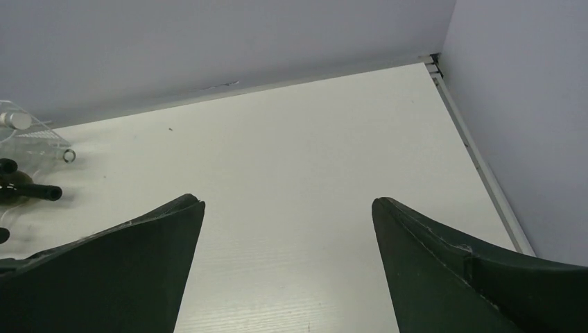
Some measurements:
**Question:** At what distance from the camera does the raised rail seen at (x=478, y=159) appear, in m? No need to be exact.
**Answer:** approx. 0.51 m

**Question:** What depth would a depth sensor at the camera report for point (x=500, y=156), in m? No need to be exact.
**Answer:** approx. 0.49 m

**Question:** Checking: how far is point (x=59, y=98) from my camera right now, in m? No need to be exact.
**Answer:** approx. 0.72 m

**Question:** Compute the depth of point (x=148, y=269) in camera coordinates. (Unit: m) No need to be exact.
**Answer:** approx. 0.09 m

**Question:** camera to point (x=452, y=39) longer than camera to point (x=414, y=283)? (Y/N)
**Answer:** Y

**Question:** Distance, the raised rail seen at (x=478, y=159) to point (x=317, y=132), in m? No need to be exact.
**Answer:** approx. 0.29 m

